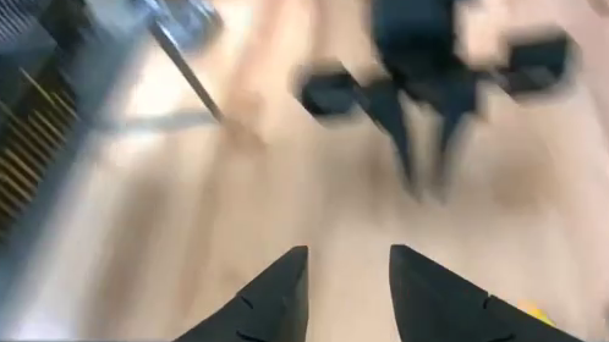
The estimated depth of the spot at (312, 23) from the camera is 51.0 centimetres.
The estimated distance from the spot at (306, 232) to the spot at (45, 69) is 22.0 centimetres.
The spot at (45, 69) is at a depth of 26.6 centimetres.
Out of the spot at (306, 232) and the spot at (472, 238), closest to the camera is the spot at (472, 238).
